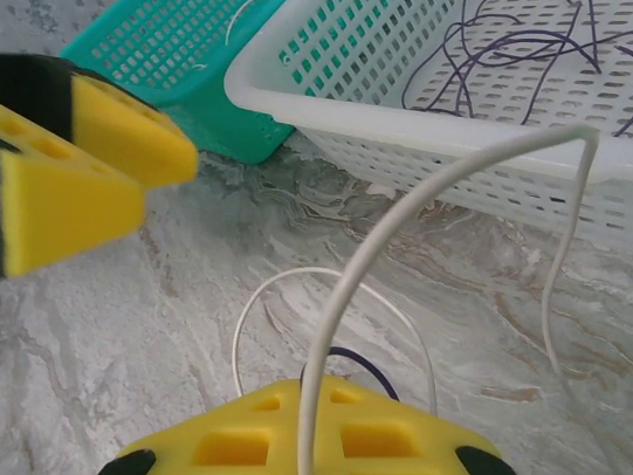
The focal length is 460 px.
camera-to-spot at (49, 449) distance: 28.7 centimeters
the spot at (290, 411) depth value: 7.6 centimeters
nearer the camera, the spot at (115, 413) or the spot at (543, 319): the spot at (543, 319)
